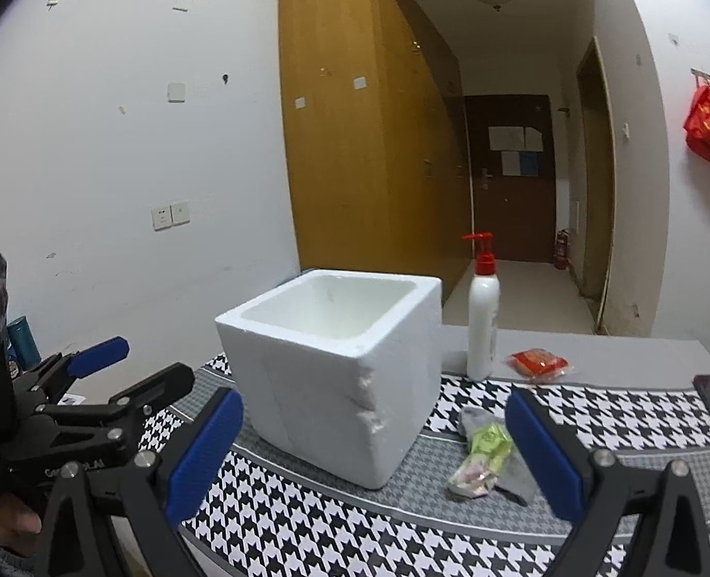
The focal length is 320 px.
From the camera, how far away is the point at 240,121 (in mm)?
1320

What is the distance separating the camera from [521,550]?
0.17 meters

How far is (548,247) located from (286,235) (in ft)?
10.18

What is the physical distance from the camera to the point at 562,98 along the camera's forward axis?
2582 mm

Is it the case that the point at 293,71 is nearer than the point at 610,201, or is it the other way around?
the point at 293,71

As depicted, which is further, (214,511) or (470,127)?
(470,127)

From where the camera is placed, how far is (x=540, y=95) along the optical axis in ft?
8.85

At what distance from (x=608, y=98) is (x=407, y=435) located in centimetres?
217.7

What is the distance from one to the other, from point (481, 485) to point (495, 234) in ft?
12.40

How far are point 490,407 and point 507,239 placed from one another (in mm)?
3645

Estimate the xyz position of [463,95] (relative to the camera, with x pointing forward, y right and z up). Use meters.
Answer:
(3.142, 1.255, 2.338)

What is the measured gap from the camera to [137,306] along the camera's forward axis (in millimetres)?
983

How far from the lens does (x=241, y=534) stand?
21.5 centimetres

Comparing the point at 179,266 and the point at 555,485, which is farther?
the point at 179,266

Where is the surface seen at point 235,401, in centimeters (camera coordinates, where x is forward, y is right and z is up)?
(10.4, -4.4, -4.0)

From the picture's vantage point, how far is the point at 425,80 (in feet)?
6.12

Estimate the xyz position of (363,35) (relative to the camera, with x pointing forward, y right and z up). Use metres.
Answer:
(1.195, 0.020, 1.244)

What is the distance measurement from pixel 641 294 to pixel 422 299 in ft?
4.92

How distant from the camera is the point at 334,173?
60.36 inches

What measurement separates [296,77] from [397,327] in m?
1.71

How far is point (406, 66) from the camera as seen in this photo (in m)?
1.55

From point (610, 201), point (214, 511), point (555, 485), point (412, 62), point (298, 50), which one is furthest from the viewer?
point (610, 201)

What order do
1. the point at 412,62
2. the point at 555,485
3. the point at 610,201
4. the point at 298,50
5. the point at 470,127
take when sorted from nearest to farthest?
the point at 555,485 → the point at 298,50 → the point at 412,62 → the point at 610,201 → the point at 470,127
